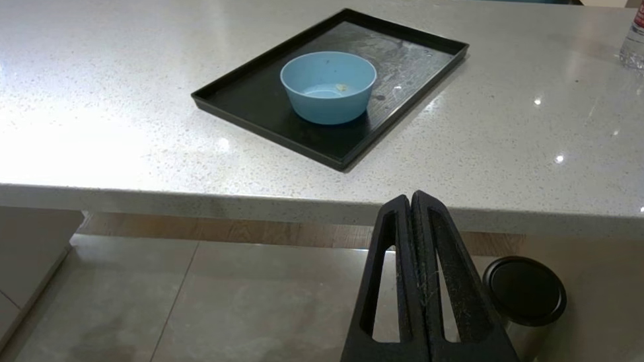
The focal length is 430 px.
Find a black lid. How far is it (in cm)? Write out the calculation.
Position in the image: (524, 285)
Edge pixels: (487, 267), (560, 313)
Size in the image = √((560 - 487)² + (313 - 267)²) = 86 px
True size ≈ 20.0 cm
Distance = focal length · true size / size in the image = 430 · 20.0 / 86 = 100.0 cm
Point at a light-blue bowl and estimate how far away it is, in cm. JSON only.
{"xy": [327, 78], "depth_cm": 60.3}
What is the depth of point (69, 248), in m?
1.444
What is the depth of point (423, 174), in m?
0.503
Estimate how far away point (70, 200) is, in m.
0.466
